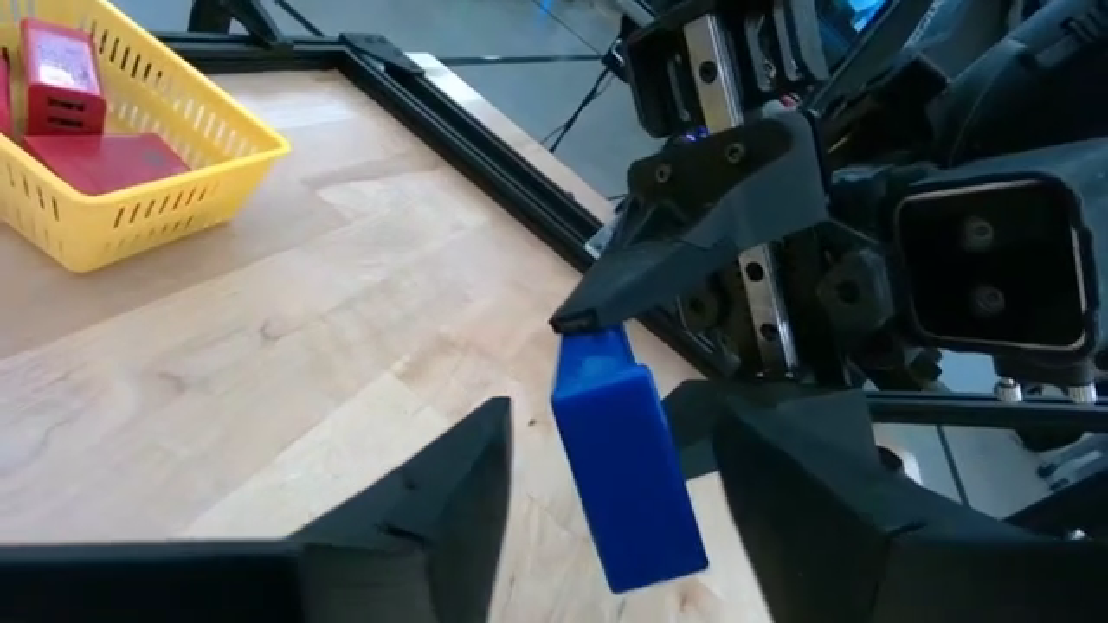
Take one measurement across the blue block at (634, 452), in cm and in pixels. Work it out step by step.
Actual span ≈ 1.6 cm
Edges: (572, 472), (671, 441)
Span in the image = √((671 − 572)² + (472 − 441)²) = 104 px
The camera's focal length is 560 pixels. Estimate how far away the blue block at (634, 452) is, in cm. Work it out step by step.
Depth = focal length × actual span / span in the image = 560 × 1.6 / 104 = 8.6 cm
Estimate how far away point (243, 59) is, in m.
0.410
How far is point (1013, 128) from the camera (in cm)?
17.8
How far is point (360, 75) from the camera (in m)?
0.497
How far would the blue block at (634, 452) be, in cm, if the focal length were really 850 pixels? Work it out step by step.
Depth = focal length × actual span / span in the image = 850 × 1.6 / 104 = 13.1 cm
